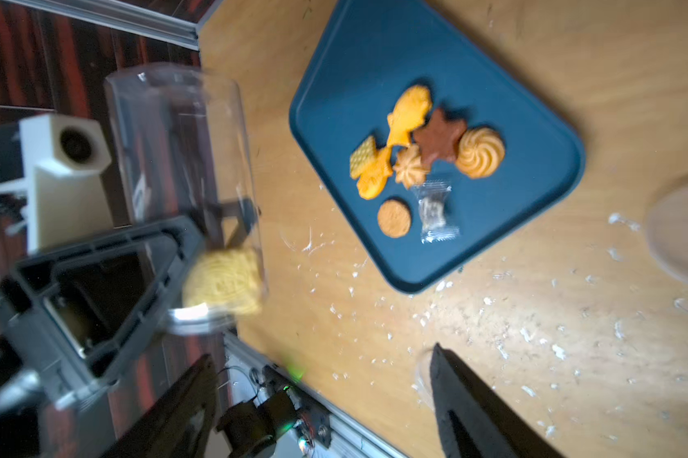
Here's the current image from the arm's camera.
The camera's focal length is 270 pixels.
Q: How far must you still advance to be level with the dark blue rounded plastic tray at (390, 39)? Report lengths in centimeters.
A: Around 28 cm to go.
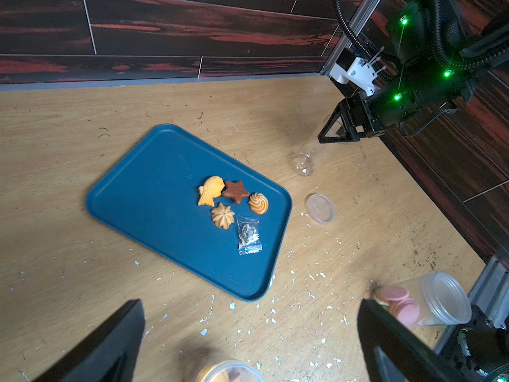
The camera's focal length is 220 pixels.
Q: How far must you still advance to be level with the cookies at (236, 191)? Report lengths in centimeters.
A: Around 30 cm to go.
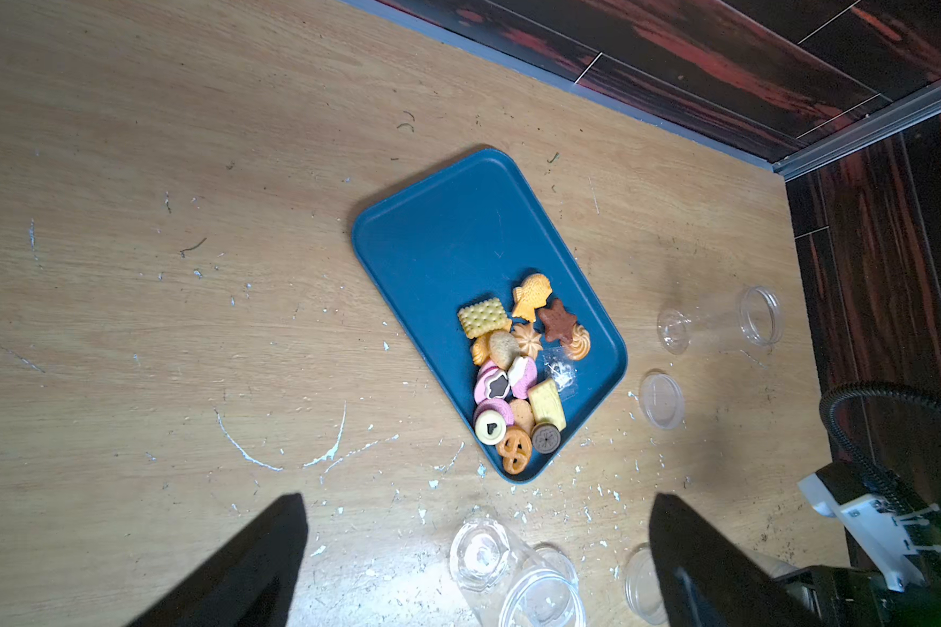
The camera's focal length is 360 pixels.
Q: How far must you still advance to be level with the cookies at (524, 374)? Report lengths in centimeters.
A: Around 25 cm to go.
